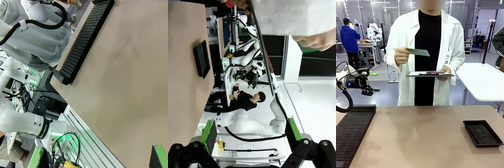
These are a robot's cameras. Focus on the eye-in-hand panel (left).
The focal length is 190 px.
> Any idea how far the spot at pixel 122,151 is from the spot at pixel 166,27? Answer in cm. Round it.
35 cm
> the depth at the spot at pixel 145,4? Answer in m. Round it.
0.59 m
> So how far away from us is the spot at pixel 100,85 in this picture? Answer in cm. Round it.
64 cm
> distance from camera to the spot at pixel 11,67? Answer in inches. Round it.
75 in
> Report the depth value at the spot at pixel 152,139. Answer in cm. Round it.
37 cm
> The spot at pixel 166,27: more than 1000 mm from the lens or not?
no
